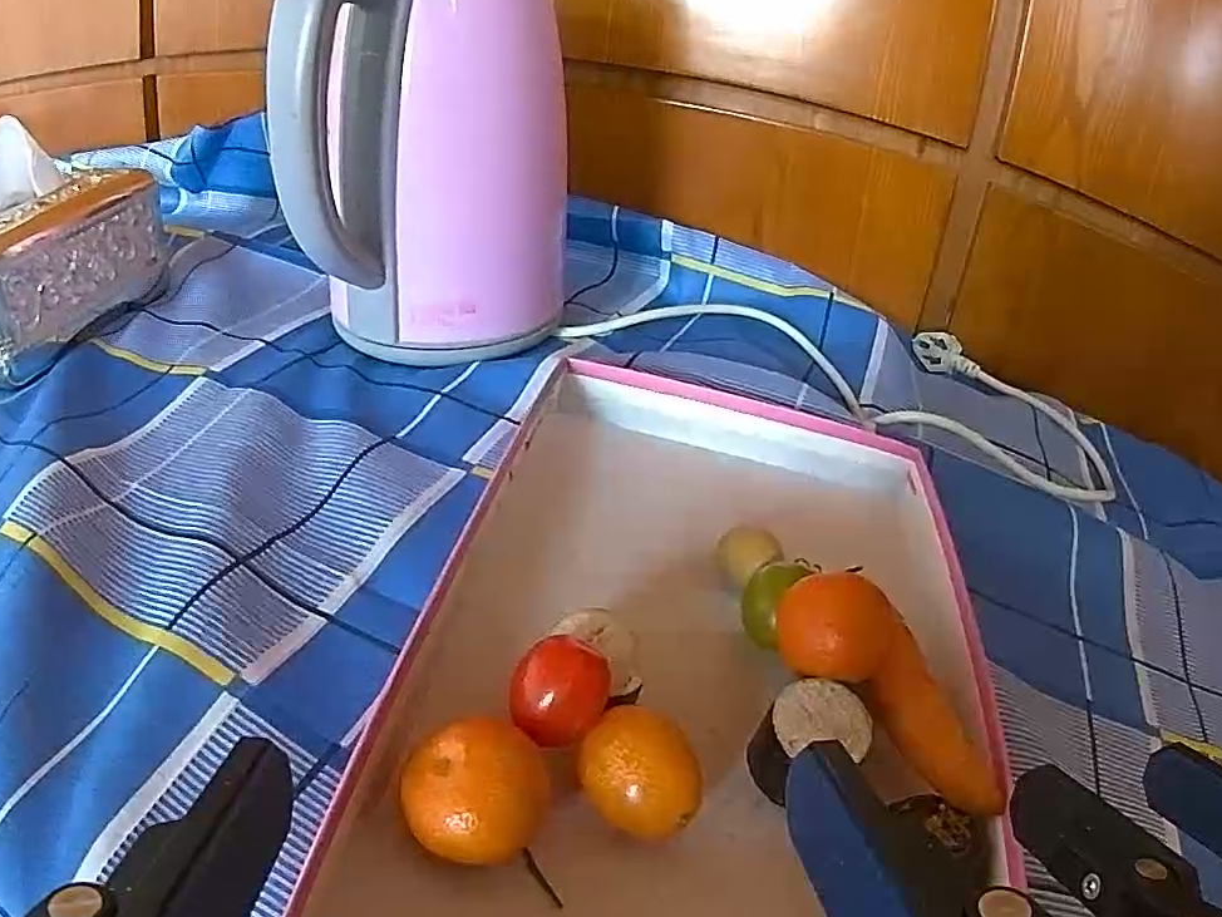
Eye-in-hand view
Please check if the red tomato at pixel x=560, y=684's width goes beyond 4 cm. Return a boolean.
False
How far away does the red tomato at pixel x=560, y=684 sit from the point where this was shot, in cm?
20
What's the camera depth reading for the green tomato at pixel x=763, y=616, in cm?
26
